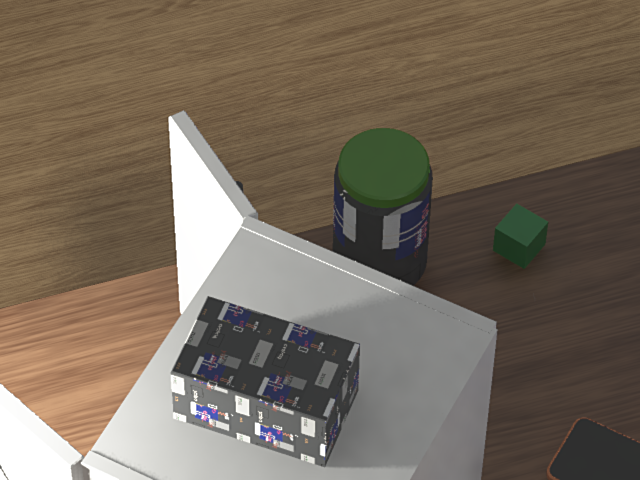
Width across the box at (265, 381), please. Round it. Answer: 9 cm
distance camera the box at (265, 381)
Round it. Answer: 194 cm
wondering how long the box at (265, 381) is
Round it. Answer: 13 cm
